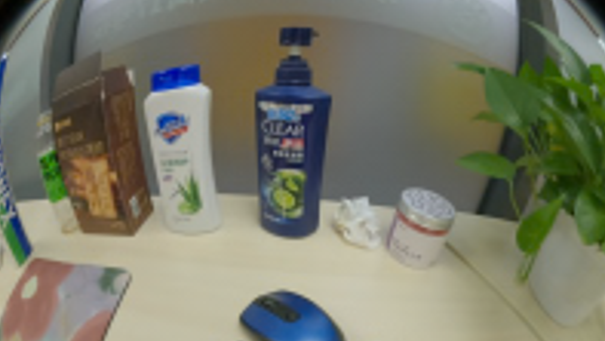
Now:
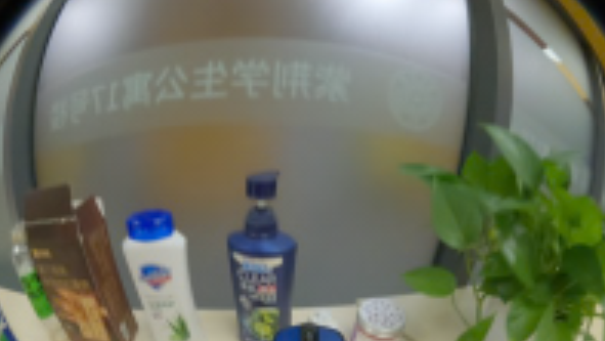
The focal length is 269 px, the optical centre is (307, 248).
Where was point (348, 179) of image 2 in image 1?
[398, 76]
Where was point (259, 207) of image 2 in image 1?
[292, 55]
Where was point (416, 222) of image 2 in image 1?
[470, 138]
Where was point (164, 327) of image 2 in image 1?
[174, 192]
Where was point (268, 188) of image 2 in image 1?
[303, 36]
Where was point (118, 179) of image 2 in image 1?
hidden
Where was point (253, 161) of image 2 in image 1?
hidden
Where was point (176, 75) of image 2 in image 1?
out of view
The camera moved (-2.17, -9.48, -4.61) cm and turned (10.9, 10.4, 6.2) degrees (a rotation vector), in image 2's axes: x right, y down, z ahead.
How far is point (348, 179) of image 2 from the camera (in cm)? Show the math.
Same point in image 1: (398, 76)
Lens distortion: too large to triangulate
Depth by eye ≈ 46.4 cm
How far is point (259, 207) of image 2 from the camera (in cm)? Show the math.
Same point in image 1: (292, 55)
Lens distortion: too large to triangulate
Depth by eye ≈ 27.8 cm
